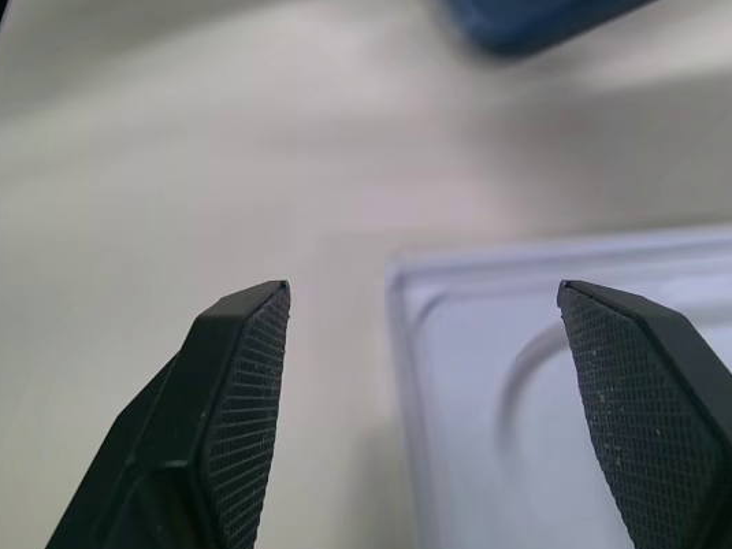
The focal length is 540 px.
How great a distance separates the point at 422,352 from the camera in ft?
0.45

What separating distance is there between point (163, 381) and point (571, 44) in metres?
0.18

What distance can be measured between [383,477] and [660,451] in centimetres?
6.8

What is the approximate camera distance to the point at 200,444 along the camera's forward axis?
0.06m

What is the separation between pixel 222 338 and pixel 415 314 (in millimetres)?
76

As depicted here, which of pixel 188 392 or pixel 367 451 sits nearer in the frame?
pixel 188 392

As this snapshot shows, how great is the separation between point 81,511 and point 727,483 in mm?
68

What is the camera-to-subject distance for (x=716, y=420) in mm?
59

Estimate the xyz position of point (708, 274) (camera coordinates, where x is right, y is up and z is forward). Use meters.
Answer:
(0.090, 0.000, 0.138)

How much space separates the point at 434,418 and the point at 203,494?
0.08m

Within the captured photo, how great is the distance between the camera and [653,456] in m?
0.07

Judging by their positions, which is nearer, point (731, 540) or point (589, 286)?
point (731, 540)

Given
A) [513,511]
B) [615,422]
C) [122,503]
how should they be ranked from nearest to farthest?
[122,503]
[615,422]
[513,511]

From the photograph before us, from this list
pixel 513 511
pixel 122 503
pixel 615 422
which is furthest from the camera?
pixel 513 511

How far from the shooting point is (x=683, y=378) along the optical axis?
0.06m

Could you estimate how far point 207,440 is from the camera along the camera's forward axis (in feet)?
0.20

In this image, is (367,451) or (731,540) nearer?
(731,540)

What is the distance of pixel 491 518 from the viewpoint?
0.383ft

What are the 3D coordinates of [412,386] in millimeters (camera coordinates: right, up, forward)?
(11, -27, 132)

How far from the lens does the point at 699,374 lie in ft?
0.21

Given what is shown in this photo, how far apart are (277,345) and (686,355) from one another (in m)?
0.06

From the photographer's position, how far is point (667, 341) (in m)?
0.07

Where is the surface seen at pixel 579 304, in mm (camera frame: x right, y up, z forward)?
(37, -5, 94)
